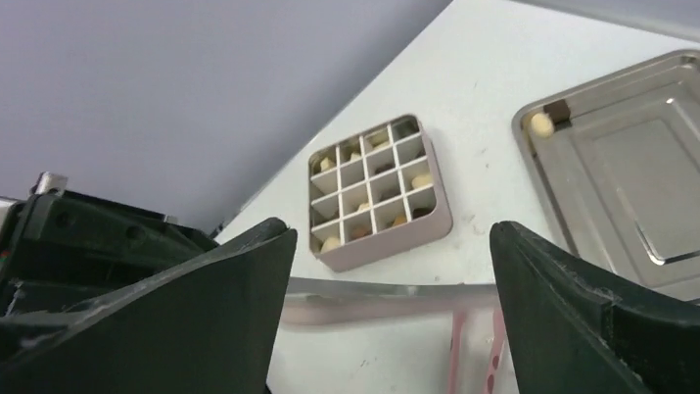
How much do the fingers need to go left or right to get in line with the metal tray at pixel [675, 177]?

31.2 centimetres right

